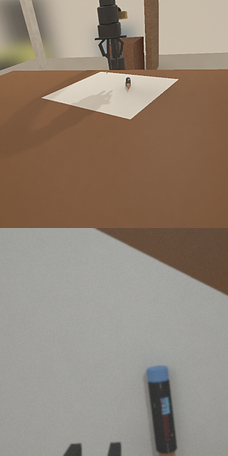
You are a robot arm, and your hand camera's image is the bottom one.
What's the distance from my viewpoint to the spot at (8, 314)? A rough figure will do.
0.22 meters.
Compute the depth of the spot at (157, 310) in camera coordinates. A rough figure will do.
0.21 meters.
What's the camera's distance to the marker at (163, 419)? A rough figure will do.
0.20 meters.
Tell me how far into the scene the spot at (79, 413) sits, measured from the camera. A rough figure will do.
0.22 meters.
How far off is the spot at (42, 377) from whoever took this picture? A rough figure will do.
0.22 meters.
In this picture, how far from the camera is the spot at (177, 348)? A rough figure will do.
0.21 meters.
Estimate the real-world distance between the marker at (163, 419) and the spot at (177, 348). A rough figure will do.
0.06 meters.
